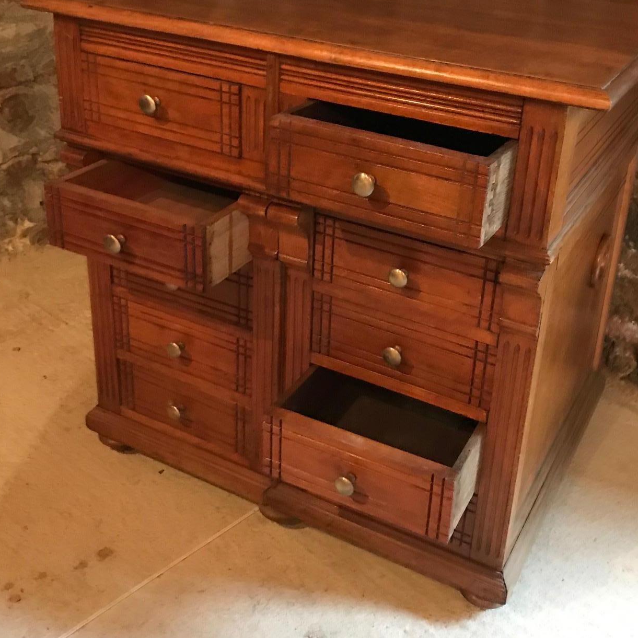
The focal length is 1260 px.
Camera-wise, the carved drawer front at <392, 172> or the wooden plinth base at <338, 517>, which is closer?
The carved drawer front
What's the camera's distance to the wooden chest of drawers?
1.98 m
At what distance from the camera does the spot at <72, 450> appear?
2.40 m
I want to know how far the spot at <128, 308> is from the camera.
2.27 m
Distance of the spot at <582, 569> from the lens?
2.16 m
What is the depth value of the spot at <253, 541>?
2.19 m
